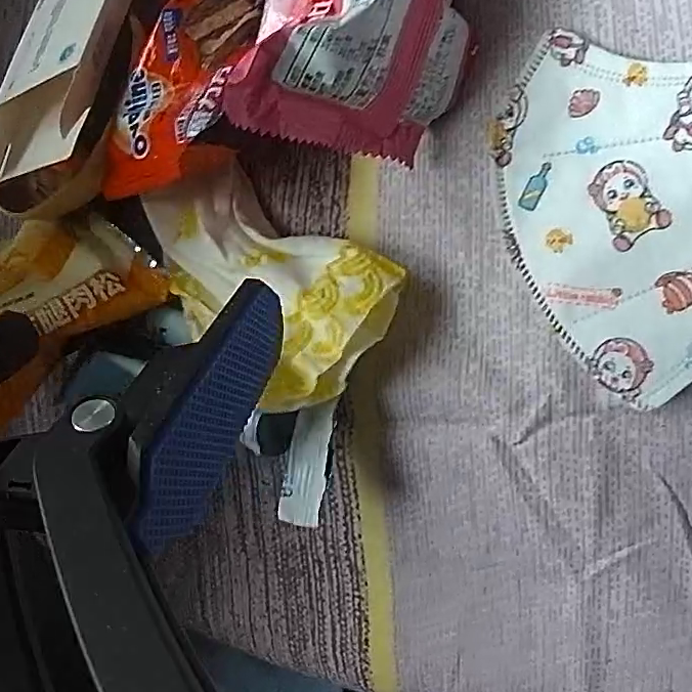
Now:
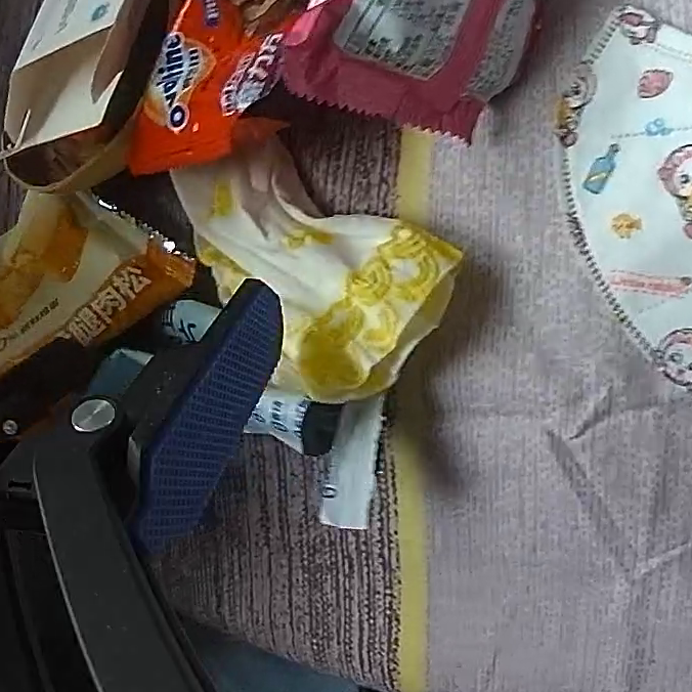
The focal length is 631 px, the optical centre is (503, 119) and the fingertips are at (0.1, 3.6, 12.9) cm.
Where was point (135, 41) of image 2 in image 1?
[102, 77]
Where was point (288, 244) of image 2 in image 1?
[246, 263]
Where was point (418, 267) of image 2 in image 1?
[363, 283]
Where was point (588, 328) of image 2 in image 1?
[526, 338]
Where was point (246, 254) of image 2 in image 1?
[208, 273]
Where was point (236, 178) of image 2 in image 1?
[201, 202]
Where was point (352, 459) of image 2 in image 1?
[306, 462]
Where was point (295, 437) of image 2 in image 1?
[256, 445]
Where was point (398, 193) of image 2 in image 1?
[349, 215]
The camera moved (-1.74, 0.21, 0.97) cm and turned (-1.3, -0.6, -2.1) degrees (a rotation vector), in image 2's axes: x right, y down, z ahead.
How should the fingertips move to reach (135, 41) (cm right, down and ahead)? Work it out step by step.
Same point in image 1: (102, 77)
Lens distortion: too large to triangulate
Depth by eye ~ 19.4 cm
Right of the camera ~ -12.9 cm
Down from the camera ~ -2.7 cm
From the fingertips = (right, down, depth) - fingertips = (-12.9, -2.7, 19.4) - (0.1, 3.6, 12.9) = (-13.0, -6.3, 6.5) cm
Between the fingers? no
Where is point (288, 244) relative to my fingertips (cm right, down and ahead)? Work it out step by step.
Same point in image 1: (246, 263)
Lens distortion: too large to triangulate
Depth by eye ~ 17.6 cm
Right of the camera ~ -6.3 cm
Down from the camera ~ 3.7 cm
From the fingertips = (right, down, depth) - fingertips = (-6.3, 3.7, 17.6) - (0.1, 3.6, 12.9) = (-6.4, 0.1, 4.7) cm
Between the fingers? no
